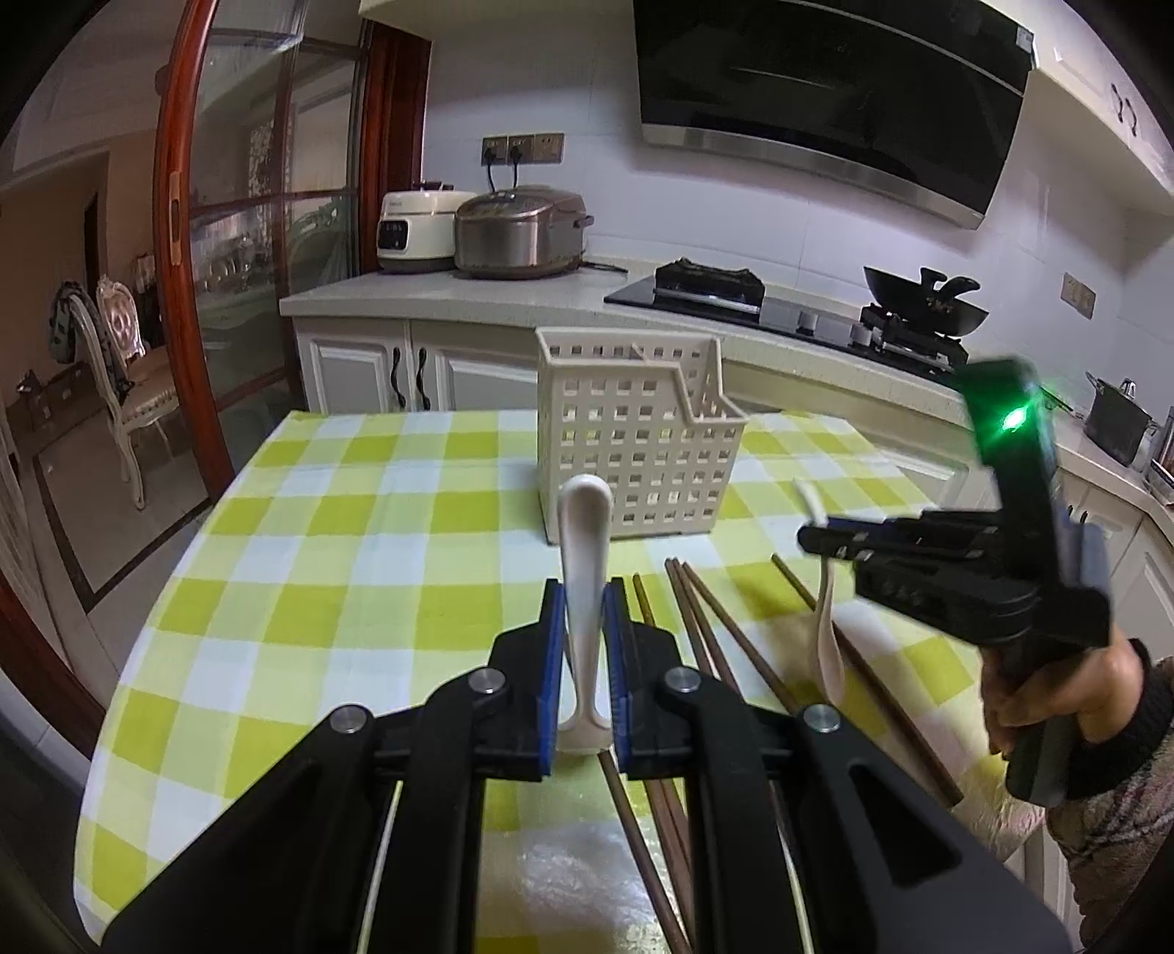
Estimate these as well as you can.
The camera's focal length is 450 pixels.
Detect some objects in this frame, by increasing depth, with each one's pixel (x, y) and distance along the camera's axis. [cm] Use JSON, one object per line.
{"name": "brown wooden chopstick", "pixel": [666, 807], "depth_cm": 18.0}
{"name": "white plastic basket", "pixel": [649, 414], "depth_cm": 29.7}
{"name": "black cooking pot", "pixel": [933, 304], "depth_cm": 60.7}
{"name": "black gas stove", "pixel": [738, 298], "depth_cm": 78.4}
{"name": "silver rice cooker", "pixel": [535, 231], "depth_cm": 83.8}
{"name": "white rice cooker", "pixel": [416, 234], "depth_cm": 93.3}
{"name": "wall power socket", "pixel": [541, 148], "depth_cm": 102.2}

